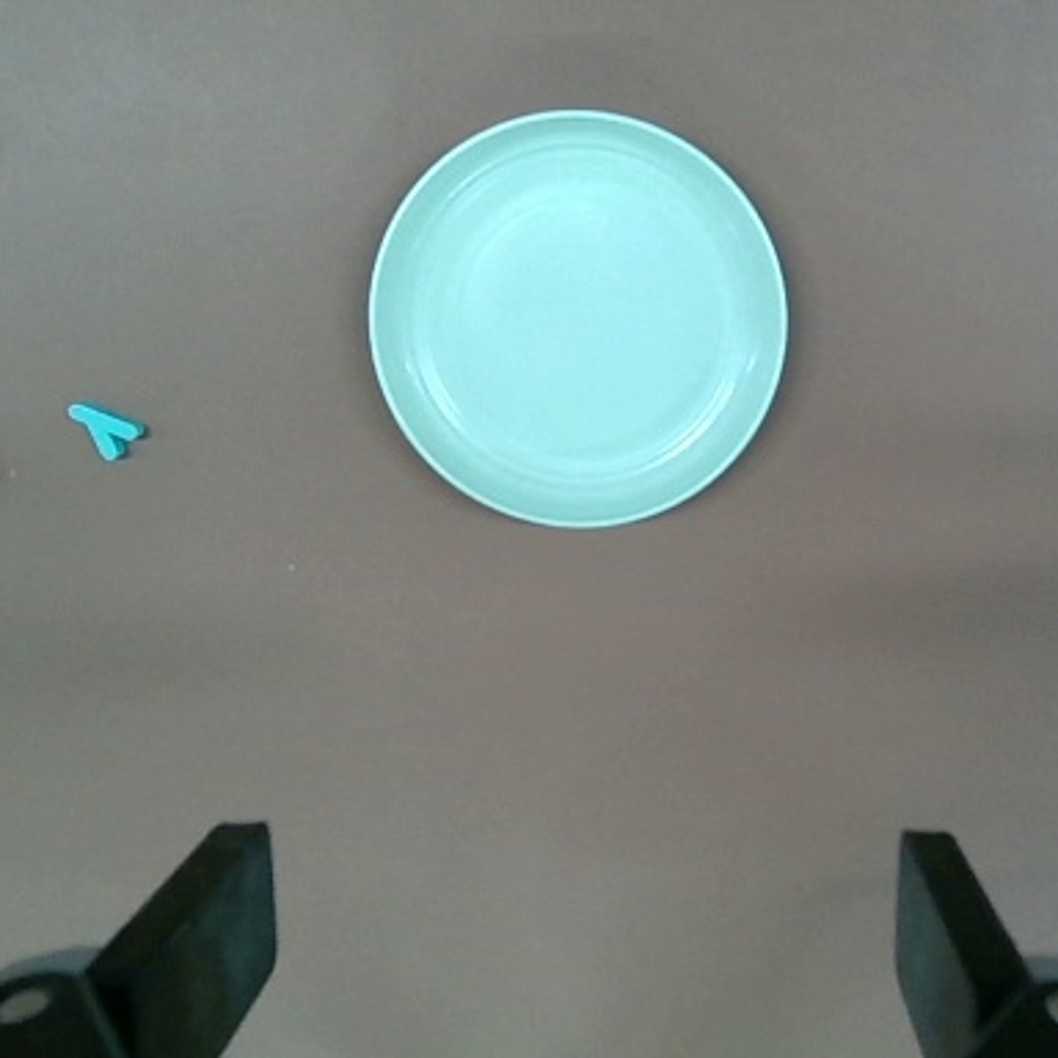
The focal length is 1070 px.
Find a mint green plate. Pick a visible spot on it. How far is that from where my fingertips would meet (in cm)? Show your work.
Where the fingertips would meet: pixel (595, 855), depth ≈ 16.4 cm
Mint green plate: pixel (577, 285), depth ≈ 52.4 cm
Ahead = object depth - fingertip depth = 52.4 - 16.4 = 36.0 cm
Right of the fingertips ≈ -3.3 cm
Down from the fingertips ≈ -14.9 cm
Distance = sqrt(ahead^2 + right^2 + down^2) = sqrt(36.0^2 + (-3.3)^2 + (-14.9)^2) = 39.1 cm
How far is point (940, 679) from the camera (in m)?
0.579
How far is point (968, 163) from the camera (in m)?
0.519
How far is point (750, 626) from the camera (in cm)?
57.0
